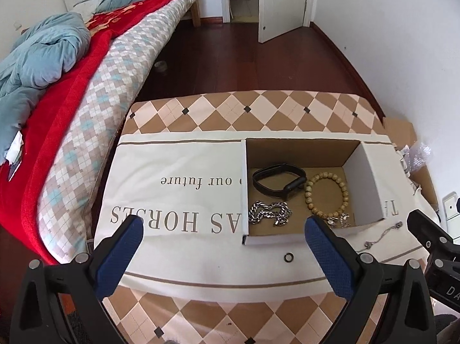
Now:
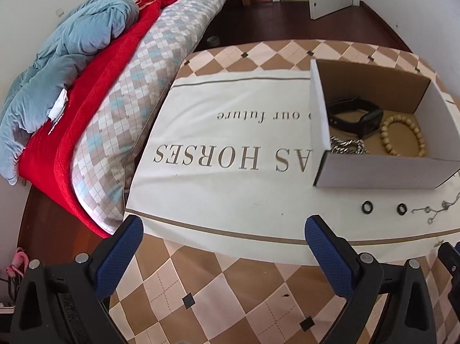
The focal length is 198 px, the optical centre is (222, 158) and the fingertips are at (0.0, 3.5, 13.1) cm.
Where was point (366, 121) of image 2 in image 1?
[289, 190]
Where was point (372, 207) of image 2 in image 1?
[293, 257]
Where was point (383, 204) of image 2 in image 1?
[303, 254]
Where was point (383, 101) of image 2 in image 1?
[311, 161]
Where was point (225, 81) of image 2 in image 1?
[167, 142]
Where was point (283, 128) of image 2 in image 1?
[217, 194]
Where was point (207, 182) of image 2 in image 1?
[157, 242]
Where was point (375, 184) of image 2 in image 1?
[295, 240]
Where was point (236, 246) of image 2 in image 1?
[187, 291]
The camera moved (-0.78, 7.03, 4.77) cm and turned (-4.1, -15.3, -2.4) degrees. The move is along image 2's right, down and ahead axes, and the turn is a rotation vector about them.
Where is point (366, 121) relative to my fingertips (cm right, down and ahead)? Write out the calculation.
Match in image 1: (289, 190)
Lens distortion: too large to triangulate
Depth by eye ≈ 17.1 cm
Right of the camera ≈ 15.6 cm
Down from the camera ≈ -4.0 cm
Offset = (right, down, depth) − fingertips = (15.6, -4.0, 17.1) − (0.0, 3.5, 13.1) = (15.6, -7.5, 4.0) cm
Would the fingertips close on that exact spot? no
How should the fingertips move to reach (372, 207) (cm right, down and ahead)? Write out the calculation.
Match in image 1: (293, 257)
Lens distortion: too large to triangulate
Depth by eye ≈ 15.6 cm
Right of the camera ≈ 15.4 cm
Down from the camera ≈ 5.0 cm
Offset = (right, down, depth) − fingertips = (15.4, 5.0, 15.6) − (0.0, 3.5, 13.1) = (15.4, 1.5, 2.5) cm
Would the fingertips close on that exact spot? no
